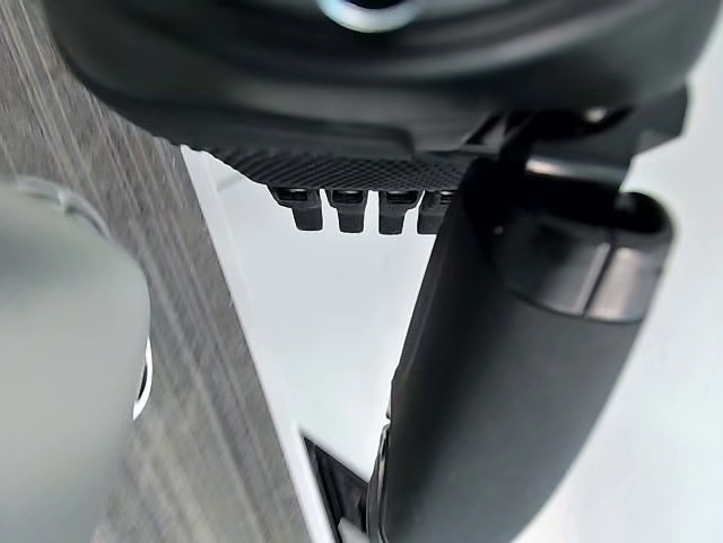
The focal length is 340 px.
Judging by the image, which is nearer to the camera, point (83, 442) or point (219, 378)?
point (83, 442)

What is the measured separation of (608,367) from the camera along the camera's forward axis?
0.141 ft

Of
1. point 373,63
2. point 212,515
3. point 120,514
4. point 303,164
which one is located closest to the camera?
point 373,63

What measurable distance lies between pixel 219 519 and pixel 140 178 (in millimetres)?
607

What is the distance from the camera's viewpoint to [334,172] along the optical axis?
3.23 inches

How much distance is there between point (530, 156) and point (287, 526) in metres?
0.877

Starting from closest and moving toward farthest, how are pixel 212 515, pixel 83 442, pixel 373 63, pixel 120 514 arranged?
pixel 373 63 → pixel 83 442 → pixel 120 514 → pixel 212 515

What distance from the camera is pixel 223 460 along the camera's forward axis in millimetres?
612

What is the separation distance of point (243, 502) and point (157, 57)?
785 millimetres

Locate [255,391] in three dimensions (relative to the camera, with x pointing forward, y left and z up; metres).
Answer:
(0.648, 0.240, -0.203)

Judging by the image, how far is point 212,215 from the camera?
543 millimetres

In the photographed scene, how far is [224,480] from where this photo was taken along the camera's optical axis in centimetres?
61.5

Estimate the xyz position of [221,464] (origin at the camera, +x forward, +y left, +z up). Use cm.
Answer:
(61.2, 29.0, -32.5)

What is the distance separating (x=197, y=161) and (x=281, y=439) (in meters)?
0.538

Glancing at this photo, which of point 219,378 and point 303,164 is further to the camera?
point 219,378

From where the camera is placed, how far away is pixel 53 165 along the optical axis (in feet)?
1.445

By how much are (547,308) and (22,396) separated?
0.545ft

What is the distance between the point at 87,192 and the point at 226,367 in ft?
1.109

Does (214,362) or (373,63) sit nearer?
(373,63)

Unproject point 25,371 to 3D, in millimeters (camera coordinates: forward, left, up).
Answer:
(117, 127, -30)

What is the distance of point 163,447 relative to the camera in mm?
548

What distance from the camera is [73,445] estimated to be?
0.133m

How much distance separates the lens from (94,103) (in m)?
0.464
